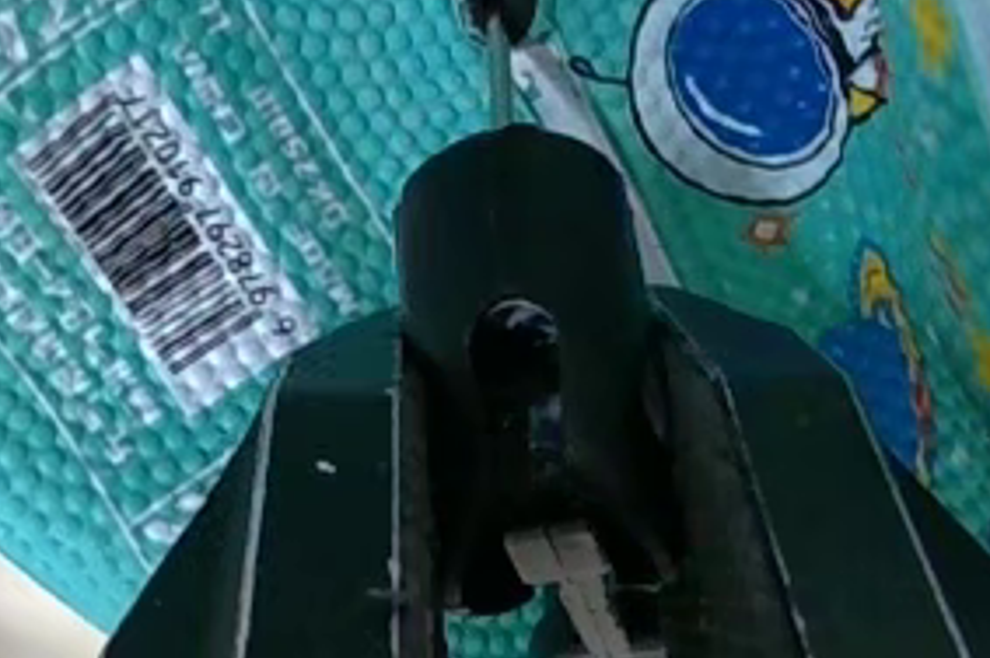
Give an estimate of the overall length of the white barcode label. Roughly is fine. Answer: about 1 inch
